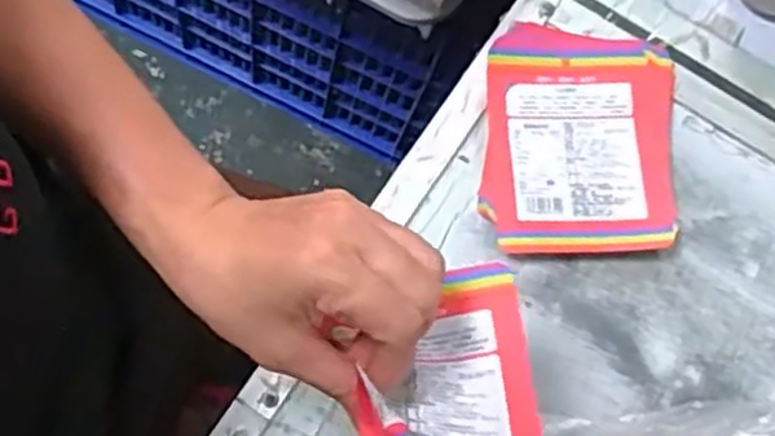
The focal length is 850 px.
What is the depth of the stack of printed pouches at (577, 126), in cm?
55.6
